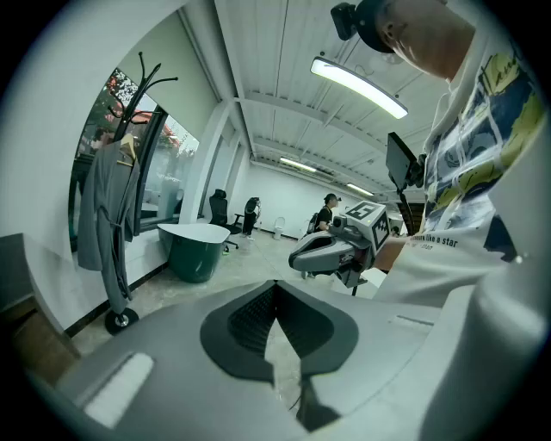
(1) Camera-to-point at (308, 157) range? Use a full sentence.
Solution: The picture puts the point at (308, 157) at a depth of 3.57 m.
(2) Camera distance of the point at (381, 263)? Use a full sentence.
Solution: Seen from the camera, the point at (381, 263) lies at a depth of 0.23 m.
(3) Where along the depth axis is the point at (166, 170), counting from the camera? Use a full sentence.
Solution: From where the picture was taken, the point at (166, 170) is about 1.30 m away.
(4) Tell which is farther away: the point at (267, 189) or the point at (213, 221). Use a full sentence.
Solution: Of the point at (267, 189) and the point at (213, 221), the more remote from the camera is the point at (267, 189).
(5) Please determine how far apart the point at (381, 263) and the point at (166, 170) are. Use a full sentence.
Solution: Taking depth into account, the point at (381, 263) and the point at (166, 170) are 2.07 m apart.
